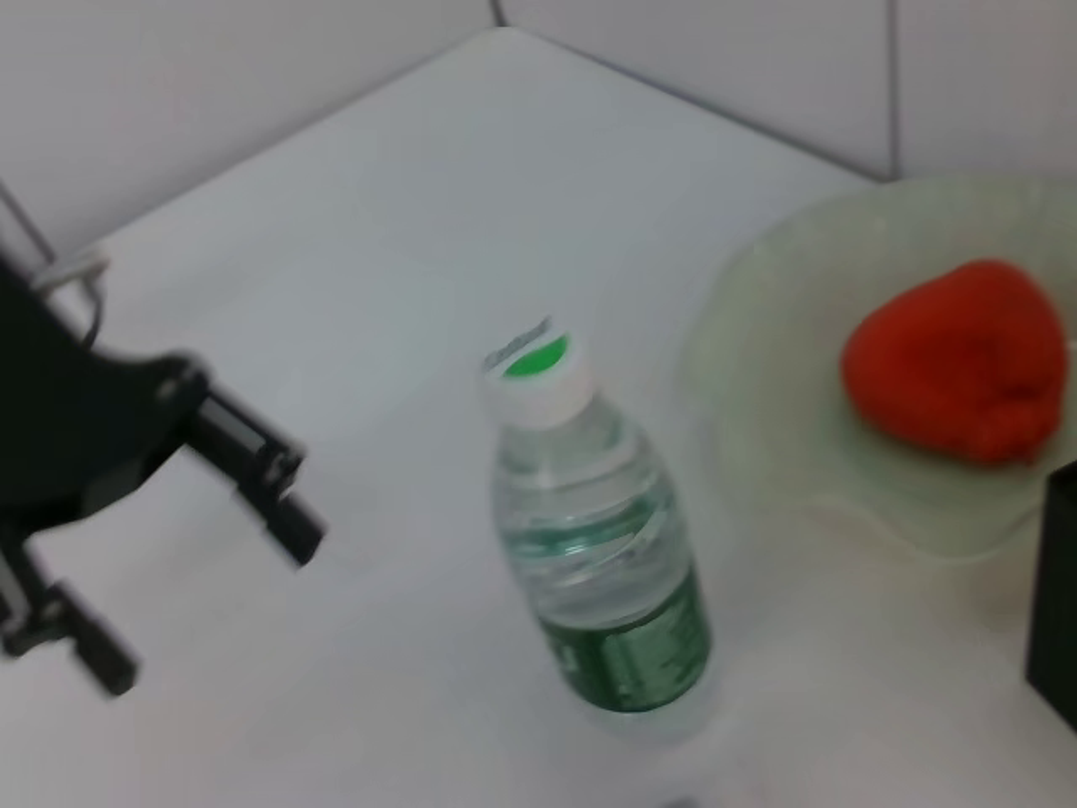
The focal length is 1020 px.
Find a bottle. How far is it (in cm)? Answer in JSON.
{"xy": [598, 558], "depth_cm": 30.7}
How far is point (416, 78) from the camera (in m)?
0.821
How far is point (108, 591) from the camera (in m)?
0.505
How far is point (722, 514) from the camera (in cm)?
44.6
